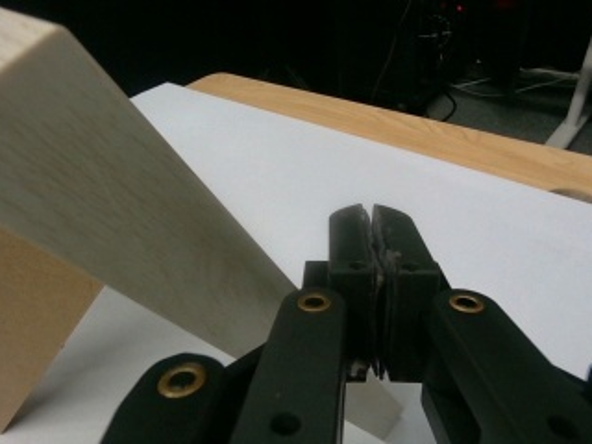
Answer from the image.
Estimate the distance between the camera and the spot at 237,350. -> approx. 9.9 cm
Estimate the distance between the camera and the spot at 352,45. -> approx. 145.8 cm
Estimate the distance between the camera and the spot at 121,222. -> approx. 6.9 cm
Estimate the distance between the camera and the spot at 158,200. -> approx. 7.3 cm
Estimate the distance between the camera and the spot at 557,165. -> approx. 35.1 cm
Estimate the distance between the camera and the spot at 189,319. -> approx. 8.6 cm
